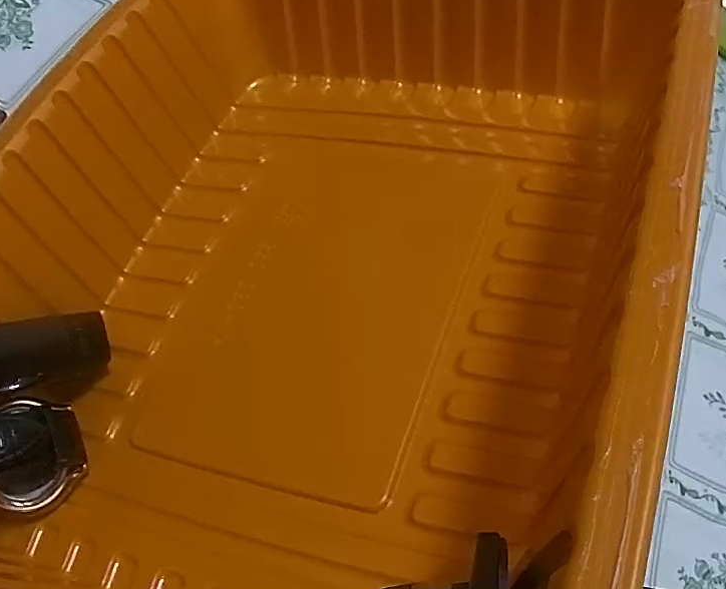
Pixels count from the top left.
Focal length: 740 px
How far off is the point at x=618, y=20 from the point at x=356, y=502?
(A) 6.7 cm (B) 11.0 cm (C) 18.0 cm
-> C
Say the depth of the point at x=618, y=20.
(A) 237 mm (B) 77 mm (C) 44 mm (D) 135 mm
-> A
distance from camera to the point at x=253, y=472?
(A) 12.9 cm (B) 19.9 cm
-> B
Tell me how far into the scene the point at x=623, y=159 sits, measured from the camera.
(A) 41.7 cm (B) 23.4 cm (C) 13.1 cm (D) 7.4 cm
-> B
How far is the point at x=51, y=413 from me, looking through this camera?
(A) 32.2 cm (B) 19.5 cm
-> B
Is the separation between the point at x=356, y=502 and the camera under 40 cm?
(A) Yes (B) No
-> A
